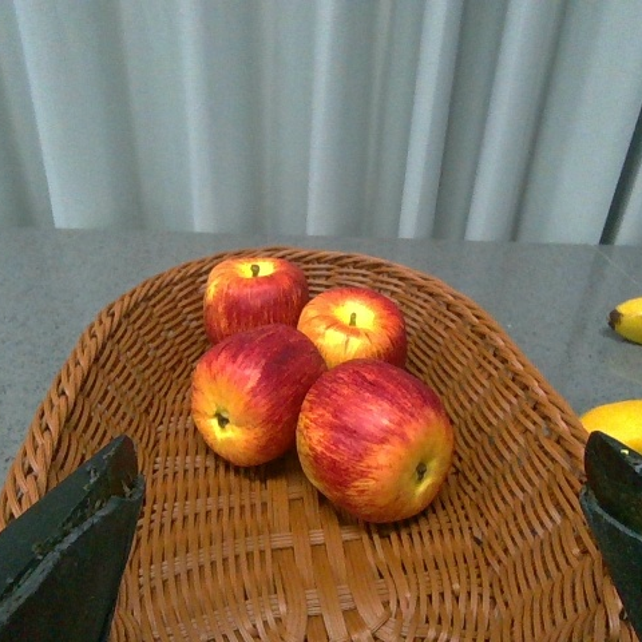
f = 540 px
Question: teleop check: sideways distance from claw to the apples at (373, 439)?
Answer: right 2.1 cm

Question: Give me the depth of the apples at (373, 439).
Answer: 22.3 cm

